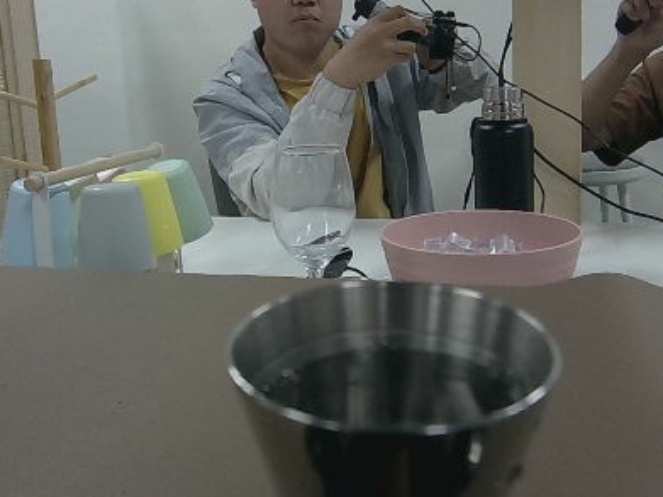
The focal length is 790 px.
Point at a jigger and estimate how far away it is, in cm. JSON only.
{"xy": [377, 446], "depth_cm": 16.4}
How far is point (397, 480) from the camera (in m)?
0.168
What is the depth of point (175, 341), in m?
0.494
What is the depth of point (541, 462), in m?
0.331
